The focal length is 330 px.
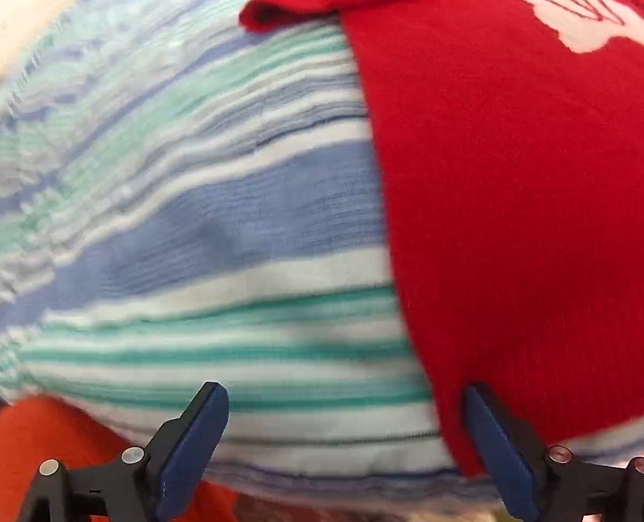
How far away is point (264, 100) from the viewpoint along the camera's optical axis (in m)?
0.17

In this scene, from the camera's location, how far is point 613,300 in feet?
0.25

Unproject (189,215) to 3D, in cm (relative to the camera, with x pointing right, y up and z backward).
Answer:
(-7.0, 2.5, -16.4)

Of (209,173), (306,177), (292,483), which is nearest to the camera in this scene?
(292,483)

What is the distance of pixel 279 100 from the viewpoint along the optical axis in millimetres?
169

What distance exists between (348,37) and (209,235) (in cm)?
14.3

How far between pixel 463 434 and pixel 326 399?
0.05 metres

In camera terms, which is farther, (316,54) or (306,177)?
(316,54)

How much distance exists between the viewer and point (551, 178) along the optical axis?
0.10m

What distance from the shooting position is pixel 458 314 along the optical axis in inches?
3.84

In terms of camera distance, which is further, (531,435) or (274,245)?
(274,245)

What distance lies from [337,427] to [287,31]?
0.834ft

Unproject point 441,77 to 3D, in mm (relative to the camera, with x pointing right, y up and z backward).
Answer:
(53, 86, -128)

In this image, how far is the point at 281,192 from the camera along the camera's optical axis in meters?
0.14

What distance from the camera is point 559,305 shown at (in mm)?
86

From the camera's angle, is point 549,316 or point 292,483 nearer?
point 549,316

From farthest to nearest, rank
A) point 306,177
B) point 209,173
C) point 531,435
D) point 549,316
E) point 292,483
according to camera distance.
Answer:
point 209,173
point 306,177
point 292,483
point 549,316
point 531,435

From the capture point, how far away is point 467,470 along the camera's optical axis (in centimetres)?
8.6

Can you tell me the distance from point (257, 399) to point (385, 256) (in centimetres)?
7.1

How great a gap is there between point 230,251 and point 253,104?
0.10m

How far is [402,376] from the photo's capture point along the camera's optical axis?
0.10 m

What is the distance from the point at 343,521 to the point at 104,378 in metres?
0.57

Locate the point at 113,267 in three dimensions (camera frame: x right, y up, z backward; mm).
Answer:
(-133, 0, -181)
